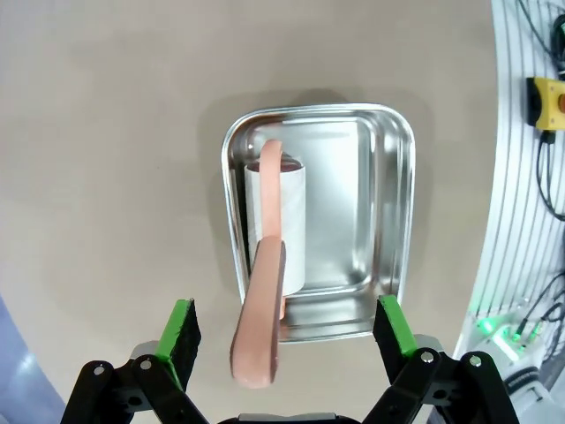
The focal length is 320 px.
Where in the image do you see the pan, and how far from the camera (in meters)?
(353, 177), 0.262 meters

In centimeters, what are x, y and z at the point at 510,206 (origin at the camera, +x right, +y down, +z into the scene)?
(38.1, -1.8, 43.7)

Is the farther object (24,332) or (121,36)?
(24,332)

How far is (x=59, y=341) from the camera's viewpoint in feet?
1.07

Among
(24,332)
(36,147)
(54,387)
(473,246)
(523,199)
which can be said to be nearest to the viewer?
(36,147)

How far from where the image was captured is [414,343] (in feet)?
0.33

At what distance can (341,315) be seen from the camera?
272 mm

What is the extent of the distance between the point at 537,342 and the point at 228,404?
592 millimetres

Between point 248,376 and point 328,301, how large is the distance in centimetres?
18.6

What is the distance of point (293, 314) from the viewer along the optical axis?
278 millimetres

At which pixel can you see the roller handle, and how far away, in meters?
[266,301], 0.139 meters

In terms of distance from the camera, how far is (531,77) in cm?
34.8

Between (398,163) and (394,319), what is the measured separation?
5.36 inches

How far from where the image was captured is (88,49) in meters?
0.21

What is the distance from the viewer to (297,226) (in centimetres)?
23.5

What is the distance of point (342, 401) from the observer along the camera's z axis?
0.37 meters

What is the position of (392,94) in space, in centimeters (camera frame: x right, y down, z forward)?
(9.1, -10.0, 23.9)

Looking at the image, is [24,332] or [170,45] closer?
[170,45]

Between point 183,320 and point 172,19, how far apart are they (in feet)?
0.73
